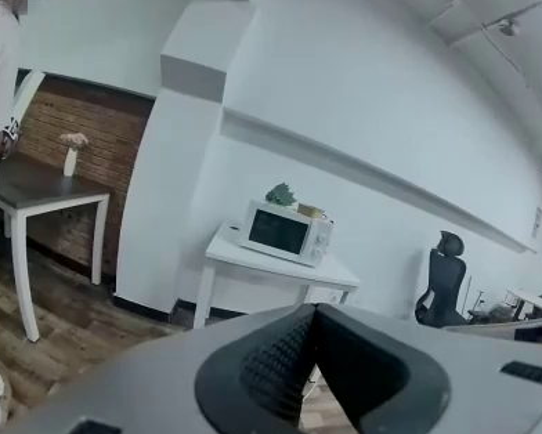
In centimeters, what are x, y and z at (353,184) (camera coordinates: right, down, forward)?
(63.1, -25.2, 150.8)

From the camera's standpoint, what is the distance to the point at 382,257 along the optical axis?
64.91 inches

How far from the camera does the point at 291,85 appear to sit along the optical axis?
3.932 feet

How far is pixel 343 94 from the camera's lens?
1.234 m

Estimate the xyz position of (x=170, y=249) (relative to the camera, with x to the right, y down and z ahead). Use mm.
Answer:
(-628, 204, 1285)

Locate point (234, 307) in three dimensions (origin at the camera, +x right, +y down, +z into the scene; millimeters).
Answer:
(-300, 707, 1600)

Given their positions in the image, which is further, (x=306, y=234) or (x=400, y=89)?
(x=400, y=89)

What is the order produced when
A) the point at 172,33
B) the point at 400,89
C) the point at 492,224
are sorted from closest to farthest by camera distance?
the point at 172,33
the point at 400,89
the point at 492,224

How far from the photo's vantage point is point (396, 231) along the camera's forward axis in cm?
161.9

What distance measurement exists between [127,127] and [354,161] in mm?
1679

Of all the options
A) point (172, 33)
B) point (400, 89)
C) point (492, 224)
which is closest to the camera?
point (172, 33)

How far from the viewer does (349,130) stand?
1.281 metres

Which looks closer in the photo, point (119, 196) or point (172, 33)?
point (172, 33)

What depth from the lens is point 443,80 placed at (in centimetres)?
126.2

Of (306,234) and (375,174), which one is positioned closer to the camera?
(306,234)

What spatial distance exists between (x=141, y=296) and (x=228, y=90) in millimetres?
1435

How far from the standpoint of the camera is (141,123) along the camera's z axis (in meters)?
1.310

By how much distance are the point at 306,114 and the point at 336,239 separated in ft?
3.154

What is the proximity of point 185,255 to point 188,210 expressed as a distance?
0.395 m

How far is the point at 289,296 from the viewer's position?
5.361 feet

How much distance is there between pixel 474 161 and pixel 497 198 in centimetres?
68.8

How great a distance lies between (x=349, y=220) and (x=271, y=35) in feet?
4.816

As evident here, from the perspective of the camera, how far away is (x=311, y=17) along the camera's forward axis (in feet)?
3.637
